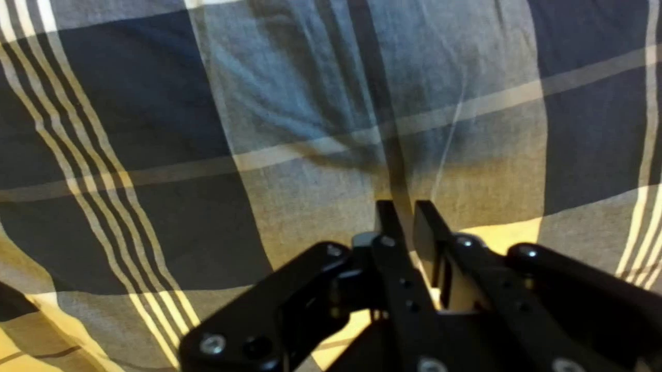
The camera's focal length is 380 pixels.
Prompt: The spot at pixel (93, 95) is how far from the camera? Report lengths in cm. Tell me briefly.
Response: Depth: 19.6 cm.

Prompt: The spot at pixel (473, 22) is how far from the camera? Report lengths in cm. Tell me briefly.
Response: Depth: 18.2 cm.

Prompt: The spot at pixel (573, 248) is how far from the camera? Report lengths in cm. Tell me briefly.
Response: Depth: 22.7 cm.

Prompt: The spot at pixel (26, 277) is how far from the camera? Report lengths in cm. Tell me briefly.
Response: Depth: 25.3 cm.

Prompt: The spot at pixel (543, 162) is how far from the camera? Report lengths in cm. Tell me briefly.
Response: Depth: 20.0 cm.

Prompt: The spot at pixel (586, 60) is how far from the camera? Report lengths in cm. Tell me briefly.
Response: Depth: 18.9 cm.

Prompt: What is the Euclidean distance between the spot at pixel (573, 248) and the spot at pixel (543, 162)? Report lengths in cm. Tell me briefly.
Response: About 6.5 cm, straight-line.

